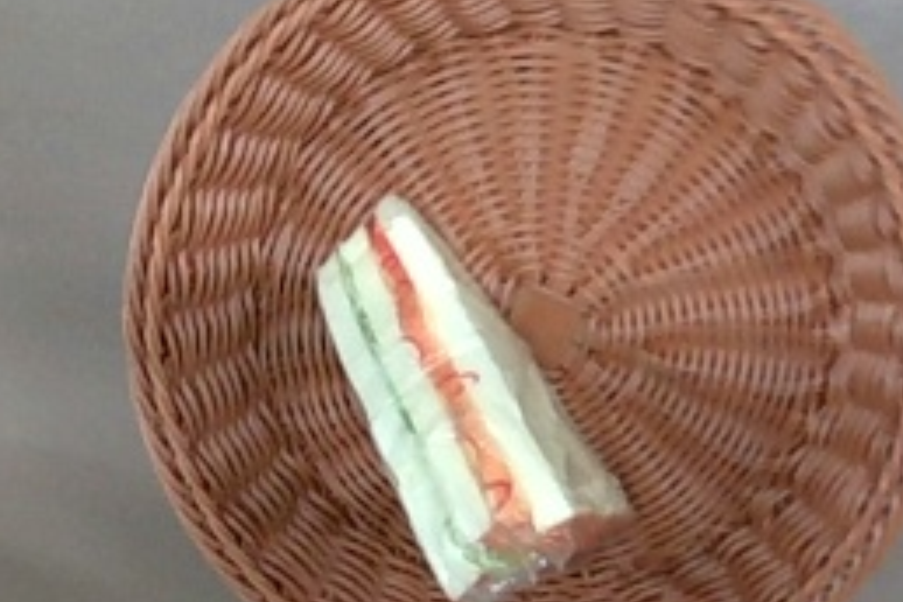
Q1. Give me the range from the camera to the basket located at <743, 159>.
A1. The distance from the camera to the basket located at <743, 159> is 49.9 centimeters.

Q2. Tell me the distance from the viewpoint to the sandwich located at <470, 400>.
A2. The picture puts the sandwich located at <470, 400> at a depth of 44.2 centimeters.

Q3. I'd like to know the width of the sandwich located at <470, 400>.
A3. Edge to edge, the sandwich located at <470, 400> spans 6.2 centimeters.

